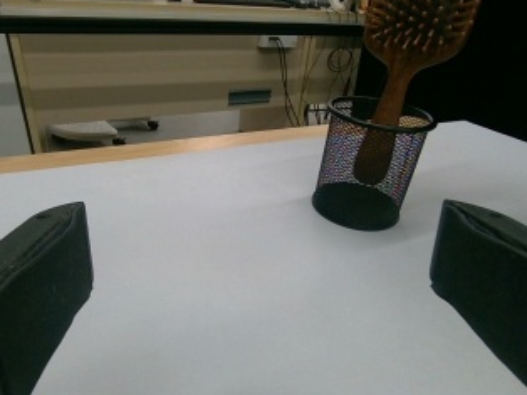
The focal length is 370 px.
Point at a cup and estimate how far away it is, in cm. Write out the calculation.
Pixel: (361, 205)
Edge pixels: (324, 154), (412, 175)
Size in pixels = sqrt((412 - 324)^2 + (175 - 154)^2) = 90 px
Actual size ≈ 7.4 cm
Distance = focal length * actual size / size in pixels = 370 * 7.4 / 90 = 30.4 cm
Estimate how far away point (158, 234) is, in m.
0.300
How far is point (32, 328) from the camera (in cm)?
6.5
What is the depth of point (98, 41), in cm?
126.1
